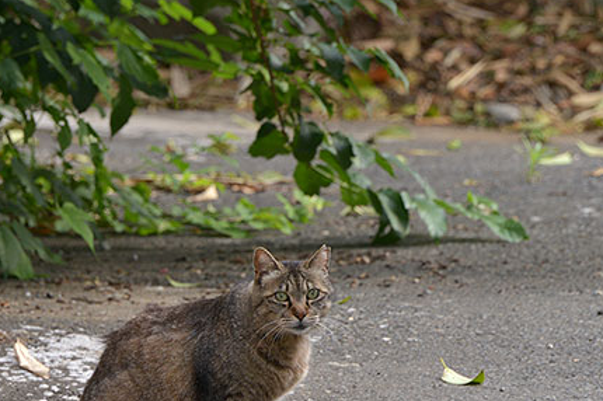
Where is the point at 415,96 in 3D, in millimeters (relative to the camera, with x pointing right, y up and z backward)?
(1060, 969, -23029)

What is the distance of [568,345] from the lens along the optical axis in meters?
9.30

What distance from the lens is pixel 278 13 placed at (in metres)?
12.6

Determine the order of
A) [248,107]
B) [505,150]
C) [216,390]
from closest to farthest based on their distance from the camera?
[216,390] < [505,150] < [248,107]

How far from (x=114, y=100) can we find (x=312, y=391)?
3382 millimetres

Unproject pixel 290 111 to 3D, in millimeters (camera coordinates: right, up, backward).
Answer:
(-51, 432, -12014)

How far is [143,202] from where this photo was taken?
13.5m

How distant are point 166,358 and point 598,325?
9.47 ft

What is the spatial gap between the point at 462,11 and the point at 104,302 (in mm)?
15355

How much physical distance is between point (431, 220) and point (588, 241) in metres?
0.98

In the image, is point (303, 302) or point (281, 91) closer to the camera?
point (303, 302)

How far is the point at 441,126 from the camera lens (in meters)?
21.6

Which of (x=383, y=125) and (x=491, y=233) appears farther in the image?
(x=383, y=125)

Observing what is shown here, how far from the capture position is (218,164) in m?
17.4

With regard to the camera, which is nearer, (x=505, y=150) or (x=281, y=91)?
(x=281, y=91)

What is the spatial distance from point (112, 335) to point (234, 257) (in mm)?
4690

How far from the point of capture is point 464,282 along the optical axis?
1120 centimetres

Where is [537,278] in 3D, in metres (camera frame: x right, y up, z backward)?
(1.07, -0.35, -11.23)

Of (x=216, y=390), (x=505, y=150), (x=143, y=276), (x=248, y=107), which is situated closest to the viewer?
(x=216, y=390)

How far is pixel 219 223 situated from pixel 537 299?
3.08 meters

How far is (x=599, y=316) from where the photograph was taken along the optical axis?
32.8 feet

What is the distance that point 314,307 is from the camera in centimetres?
726

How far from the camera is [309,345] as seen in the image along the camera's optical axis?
24.3ft
